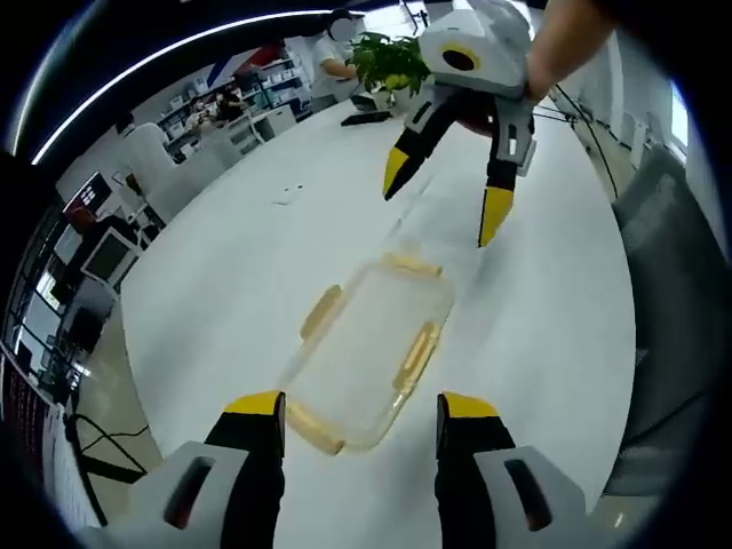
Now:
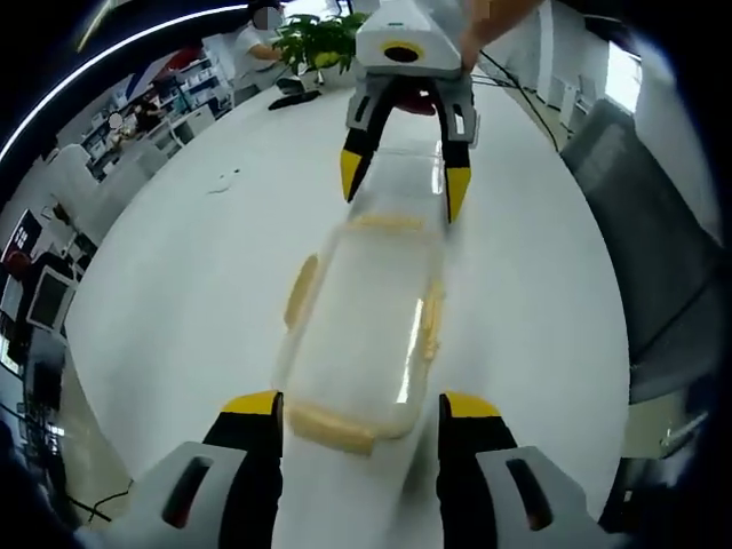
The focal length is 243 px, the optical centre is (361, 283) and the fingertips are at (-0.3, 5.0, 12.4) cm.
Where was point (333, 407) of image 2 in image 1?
[320, 413]
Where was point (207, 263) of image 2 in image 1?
[257, 269]
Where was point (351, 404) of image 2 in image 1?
[334, 414]
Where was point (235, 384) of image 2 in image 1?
[251, 377]
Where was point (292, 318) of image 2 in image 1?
[307, 333]
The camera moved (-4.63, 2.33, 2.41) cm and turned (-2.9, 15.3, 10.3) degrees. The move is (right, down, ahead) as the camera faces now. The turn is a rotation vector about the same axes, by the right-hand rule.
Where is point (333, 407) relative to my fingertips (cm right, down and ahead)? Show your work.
Same point in image 1: (320, 413)
Lens distortion: large, but it has little effect on this depth
Without the rotation = (320, 413) rotated by (2.9, -15.3, -10.3) degrees = (276, 417)
Disparity in x = 276 − 333 = -57 px
Pixels from centre = 276 − 361 = -85 px
Depth = (focal length × move right − pixels from centre × move ahead) ÷ disparity = (243 × (-4.63) − (-85) × 2.41) ÷ (-57) = (-1125.09 − (-204.85)) ÷ (-57) = -920.24 ÷ (-57) = 16.1 cm
Right of the camera ≈ -2.1 cm
Down from the camera ≈ 9.1 cm
Offset = (right, down, depth) − fingertips = (-2.1, 9.1, 16.1) − (-0.3, 5.0, 12.4) = (-1.8, 4.1, 3.7) cm
Between the fingers? no
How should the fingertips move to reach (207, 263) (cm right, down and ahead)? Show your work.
Same point in image 1: (257, 269)
Lens distortion: too large to triangulate
Estimated depth ≈ 25.2 cm
Right of the camera ≈ -18.8 cm
Down from the camera ≈ -2.5 cm
Offset = (right, down, depth) − fingertips = (-18.8, -2.5, 25.2) − (-0.3, 5.0, 12.4) = (-18.5, -7.5, 12.8) cm
Between the fingers? no
